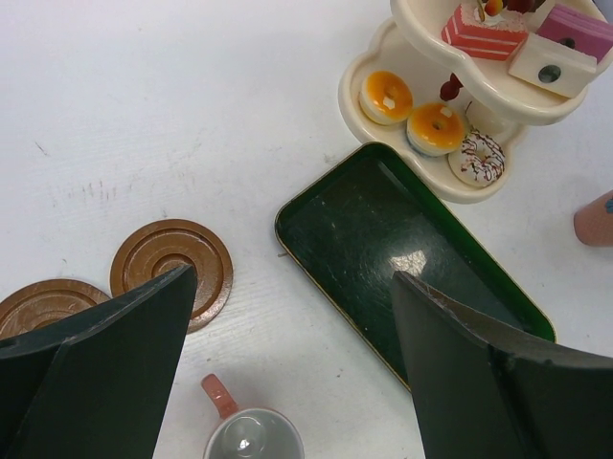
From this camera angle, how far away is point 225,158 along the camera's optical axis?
40.4cm

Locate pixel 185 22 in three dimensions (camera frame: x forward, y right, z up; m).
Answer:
(0.443, -0.142, 0.251)

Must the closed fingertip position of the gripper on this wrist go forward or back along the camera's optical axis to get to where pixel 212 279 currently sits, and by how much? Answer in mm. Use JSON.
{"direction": "forward", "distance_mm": 207}

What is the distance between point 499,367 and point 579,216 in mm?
544

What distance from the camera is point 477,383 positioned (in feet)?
0.246

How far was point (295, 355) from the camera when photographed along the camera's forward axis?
362 mm

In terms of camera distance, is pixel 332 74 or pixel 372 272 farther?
pixel 332 74

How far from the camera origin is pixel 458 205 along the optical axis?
0.466 metres

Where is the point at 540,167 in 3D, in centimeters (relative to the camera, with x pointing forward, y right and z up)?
(52.1, 33.0, 9.2)

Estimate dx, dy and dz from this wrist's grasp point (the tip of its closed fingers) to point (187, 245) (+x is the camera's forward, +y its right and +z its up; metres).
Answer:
(0.210, -0.107, 0.006)

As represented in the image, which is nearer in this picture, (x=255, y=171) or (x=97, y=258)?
(x=97, y=258)

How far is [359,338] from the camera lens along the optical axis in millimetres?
383

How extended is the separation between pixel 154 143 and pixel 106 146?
4.6 cm

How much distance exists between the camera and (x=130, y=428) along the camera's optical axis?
97mm

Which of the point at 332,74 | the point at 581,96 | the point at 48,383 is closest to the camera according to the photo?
the point at 48,383

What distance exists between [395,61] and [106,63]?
0.349 meters

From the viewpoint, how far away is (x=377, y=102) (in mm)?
435

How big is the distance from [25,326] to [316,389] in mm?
257

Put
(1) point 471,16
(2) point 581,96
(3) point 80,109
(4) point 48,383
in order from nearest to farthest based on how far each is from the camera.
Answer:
(4) point 48,383, (1) point 471,16, (2) point 581,96, (3) point 80,109

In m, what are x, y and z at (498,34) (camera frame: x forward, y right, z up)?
(0.334, 0.174, 0.179)

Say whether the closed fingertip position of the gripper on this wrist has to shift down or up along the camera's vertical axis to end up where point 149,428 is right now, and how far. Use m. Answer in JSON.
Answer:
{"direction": "down", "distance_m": 0.040}

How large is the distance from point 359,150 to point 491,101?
141mm

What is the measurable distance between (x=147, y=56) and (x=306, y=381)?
15.21 inches

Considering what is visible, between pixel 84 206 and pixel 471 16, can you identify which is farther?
pixel 84 206

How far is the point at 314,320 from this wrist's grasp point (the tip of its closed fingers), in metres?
0.238

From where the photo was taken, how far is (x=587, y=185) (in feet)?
1.756

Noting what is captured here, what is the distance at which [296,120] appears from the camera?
44.1cm
